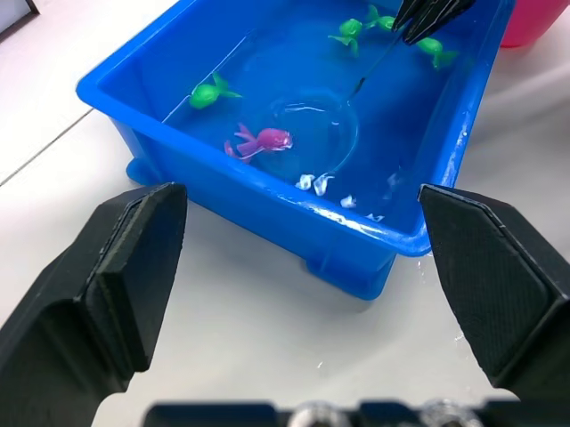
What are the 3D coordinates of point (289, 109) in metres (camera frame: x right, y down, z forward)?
(0.005, -0.079, 0.275)

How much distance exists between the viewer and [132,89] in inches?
8.50

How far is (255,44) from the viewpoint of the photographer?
299 mm

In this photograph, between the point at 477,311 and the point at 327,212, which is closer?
the point at 477,311

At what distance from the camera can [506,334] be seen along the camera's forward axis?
2.54 inches

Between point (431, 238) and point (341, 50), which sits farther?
point (341, 50)

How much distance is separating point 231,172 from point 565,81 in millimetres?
344

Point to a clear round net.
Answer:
(343, 147)

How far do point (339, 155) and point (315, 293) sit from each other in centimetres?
9.9

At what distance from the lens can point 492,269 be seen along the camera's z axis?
6.8cm

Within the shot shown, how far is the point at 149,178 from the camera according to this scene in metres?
0.24

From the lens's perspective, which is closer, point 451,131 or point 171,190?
point 171,190

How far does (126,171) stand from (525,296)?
0.829 ft

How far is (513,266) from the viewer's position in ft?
0.20

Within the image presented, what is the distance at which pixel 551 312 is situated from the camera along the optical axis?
0.182 feet

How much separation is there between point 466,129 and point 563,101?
203 mm

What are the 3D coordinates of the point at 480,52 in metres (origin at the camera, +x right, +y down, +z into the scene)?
(0.125, -0.100, 0.219)

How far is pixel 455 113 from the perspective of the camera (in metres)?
0.20
